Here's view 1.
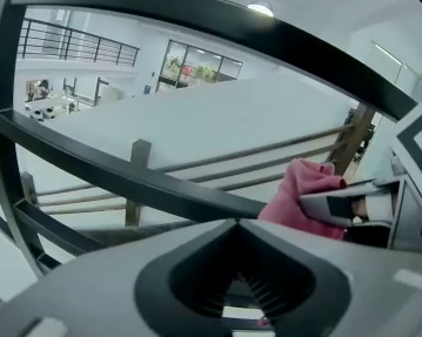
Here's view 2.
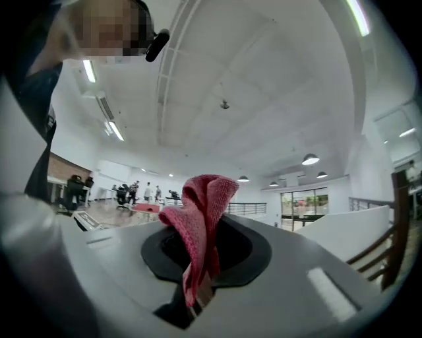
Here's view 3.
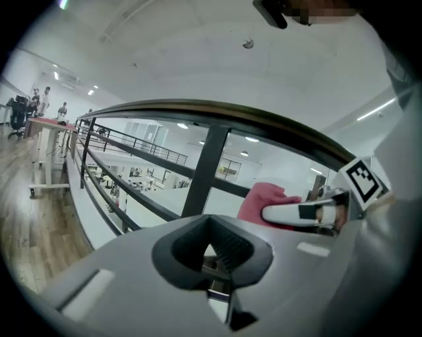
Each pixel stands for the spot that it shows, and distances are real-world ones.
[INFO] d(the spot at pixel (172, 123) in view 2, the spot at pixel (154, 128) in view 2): 2 ft
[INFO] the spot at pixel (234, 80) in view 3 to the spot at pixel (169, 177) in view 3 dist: 25 ft
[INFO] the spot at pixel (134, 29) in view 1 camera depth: 17 ft
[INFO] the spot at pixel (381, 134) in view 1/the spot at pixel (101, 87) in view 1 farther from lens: the spot at pixel (101, 87) in view 1
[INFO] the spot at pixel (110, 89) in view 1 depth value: 22 ft
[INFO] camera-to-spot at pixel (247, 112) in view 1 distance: 5 ft
